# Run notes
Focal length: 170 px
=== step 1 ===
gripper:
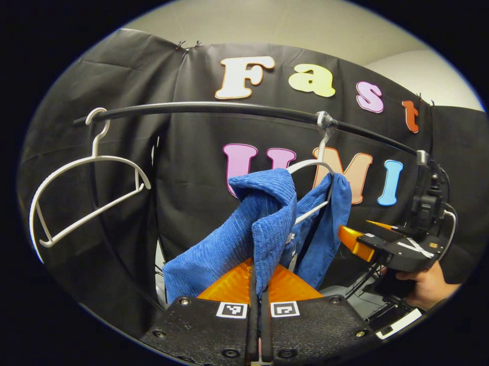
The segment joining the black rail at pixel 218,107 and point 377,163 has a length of 81.7 cm.
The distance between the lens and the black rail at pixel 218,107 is 18.4 cm.
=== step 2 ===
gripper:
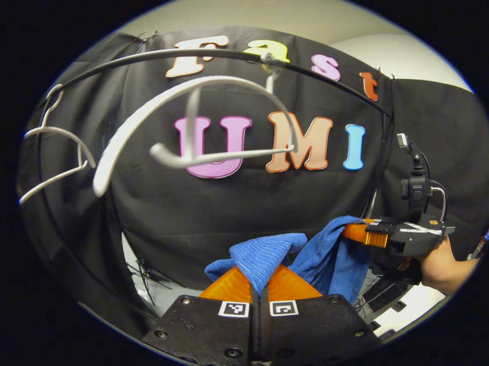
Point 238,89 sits 55.3 cm from the camera.
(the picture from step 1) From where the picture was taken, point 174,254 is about 79.2 cm away.
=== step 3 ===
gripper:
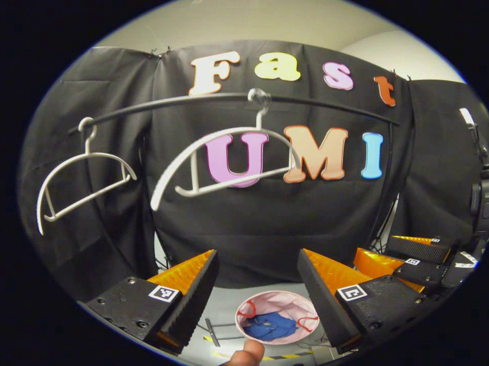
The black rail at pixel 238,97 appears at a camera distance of 24.0 cm.
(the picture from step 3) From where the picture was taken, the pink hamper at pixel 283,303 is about 47.5 cm away.
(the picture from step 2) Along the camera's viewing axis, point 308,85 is 58.5 cm out.
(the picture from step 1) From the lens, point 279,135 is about 63.5 cm away.
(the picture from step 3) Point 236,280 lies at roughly 91.8 cm from the camera.
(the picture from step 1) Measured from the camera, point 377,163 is 60.9 cm away.
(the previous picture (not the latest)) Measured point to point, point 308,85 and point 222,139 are 49.9 cm apart.
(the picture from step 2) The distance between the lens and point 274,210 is 71.7 cm.
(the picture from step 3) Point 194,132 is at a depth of 68.8 cm.
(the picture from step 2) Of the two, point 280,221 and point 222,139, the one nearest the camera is point 222,139.
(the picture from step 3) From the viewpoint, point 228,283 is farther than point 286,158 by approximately 22.4 cm.
